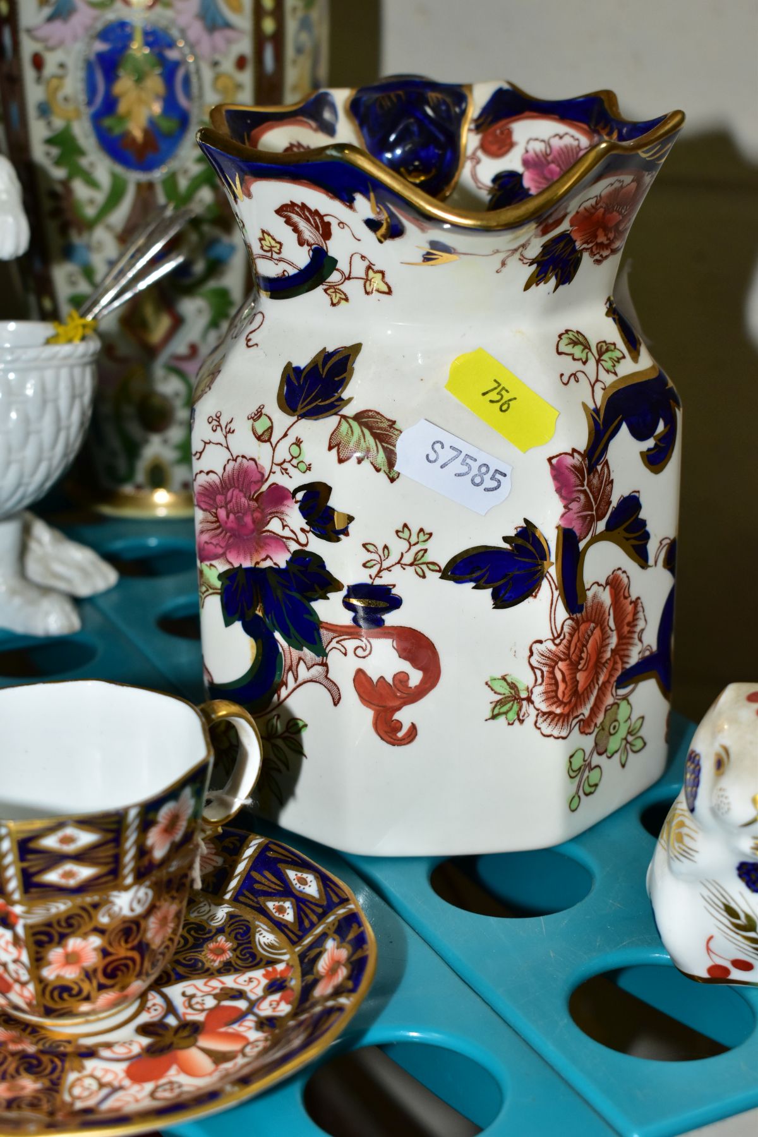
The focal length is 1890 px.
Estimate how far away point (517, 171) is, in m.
0.48
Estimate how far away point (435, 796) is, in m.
0.42
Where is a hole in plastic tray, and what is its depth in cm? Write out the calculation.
Location: (513, 884)
Opposite edges: (431, 884), (591, 882)
Size in pixels = sqrt((591 - 431)**2 + (884 - 882)**2) = 160 px
Real size ~ 4.1 cm
Distance = focal length * real size / size in pixels = 1890 * 4.1 / 160 = 48.4 cm
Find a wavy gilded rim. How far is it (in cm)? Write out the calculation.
Location: (425, 199)
Opposite edges: (197, 138), (671, 134)
Size in pixels = sqrt((671 - 197)**2 + (138 - 134)**2) = 474 px
Real size ~ 9.5 cm
Distance = focal length * real size / size in pixels = 1890 * 9.5 / 474 = 37.9 cm
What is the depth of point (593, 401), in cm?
40.9
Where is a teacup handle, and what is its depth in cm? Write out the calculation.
Location: (241, 765)
Opposite edges: (230, 820), (235, 703)
Size in pixels = sqrt((235 - 230)**2 + (820 - 703)**2) = 117 px
Real size ~ 2.4 cm
Distance = focal length * real size / size in pixels = 1890 * 2.4 / 117 = 38.8 cm
